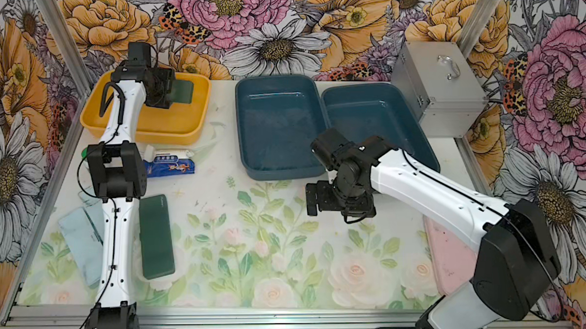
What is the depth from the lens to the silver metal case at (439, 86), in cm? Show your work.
Edges: (408, 104), (470, 69)
Real size: about 19.8 cm
Apparent size = sqrt((470 - 408)^2 + (104 - 69)^2) = 71 px
Focal length: about 370 px
Distance from the camera = focal length * real size / apparent size = 370 * 19.8 / 71 = 103.2 cm
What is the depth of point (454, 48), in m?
1.136
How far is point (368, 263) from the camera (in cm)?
86.9
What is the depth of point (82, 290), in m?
0.830
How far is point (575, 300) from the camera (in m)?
0.780
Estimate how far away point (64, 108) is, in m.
1.144
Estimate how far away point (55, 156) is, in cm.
109.0
